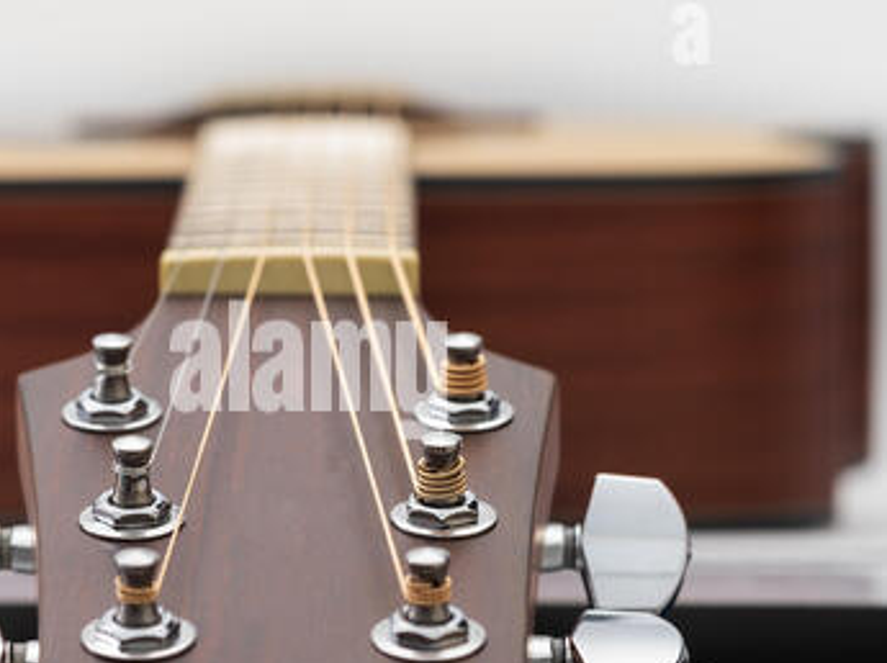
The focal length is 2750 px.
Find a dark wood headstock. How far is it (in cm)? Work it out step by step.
Pixel: (281, 566)
Edge pixels: (39, 556), (533, 582)
Span in pixels = √((533 - 39)² + (582 - 556)²) = 495 px
Actual span ≈ 7.0 cm
Distance from the camera = focal length · actual span / span in pixels = 2750 · 7.0 / 495 = 38.9 cm
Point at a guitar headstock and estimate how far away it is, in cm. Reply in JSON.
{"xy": [289, 497], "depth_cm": 41.7}
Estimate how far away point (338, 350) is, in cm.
47.5
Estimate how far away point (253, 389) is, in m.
0.456
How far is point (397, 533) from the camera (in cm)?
40.6
